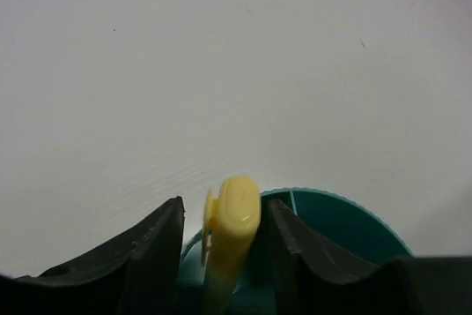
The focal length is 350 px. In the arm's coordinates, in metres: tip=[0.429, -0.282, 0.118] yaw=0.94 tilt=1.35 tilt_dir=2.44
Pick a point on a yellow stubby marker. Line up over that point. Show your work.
Yellow stubby marker: pixel (232, 215)
Where the gripper would land: (223, 208)
Offset right in the image: about -0.002 m
Offset up in the image: about -0.010 m
Image right, in the arm's axes = (cos(yaw), sin(yaw)) = (cos(0.94), sin(0.94)) = (0.590, 0.808)
Image up, in the arm's axes = (-sin(yaw), cos(yaw)) = (-0.808, 0.590)
Move = offset right * image right + offset up * image up = -0.002 * (0.590, 0.808) + (-0.010) * (-0.808, 0.590) = (0.007, -0.008) m
New position = tip + move = (0.429, -0.282) + (0.007, -0.008) = (0.436, -0.290) m
Distance to move = sqrt(0.007^2 + (-0.008)^2) = 0.011 m
Lined up before the move (within 0.02 m)? 0.011 < 0.02, so yes
